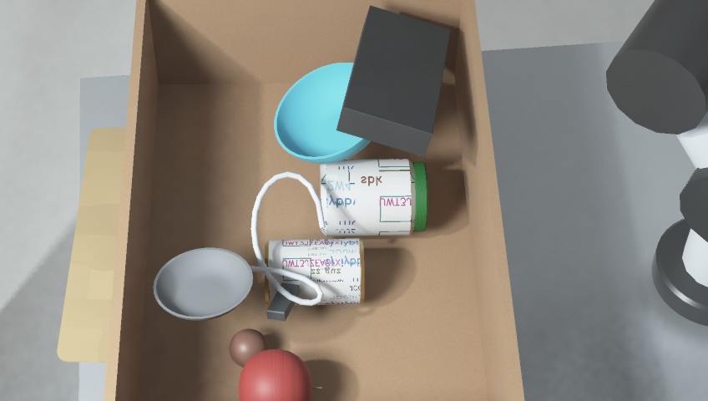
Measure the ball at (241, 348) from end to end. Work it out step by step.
Physical size ≈ 4.0 cm
Edge pixels: (231, 356), (261, 334)
Size in the image = sqrt((261 - 231)^2 + (356 - 334)^2) = 37 px
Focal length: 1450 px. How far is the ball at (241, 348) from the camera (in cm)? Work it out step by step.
Depth = focal length * physical size / size in the image = 1450 * 4.0 / 37 = 156.8 cm
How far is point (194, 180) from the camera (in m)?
1.76
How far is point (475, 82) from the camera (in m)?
1.64
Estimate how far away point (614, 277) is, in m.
1.68
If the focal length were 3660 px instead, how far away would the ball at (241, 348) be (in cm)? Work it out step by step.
Depth = focal length * physical size / size in the image = 3660 * 4.0 / 37 = 395.7 cm
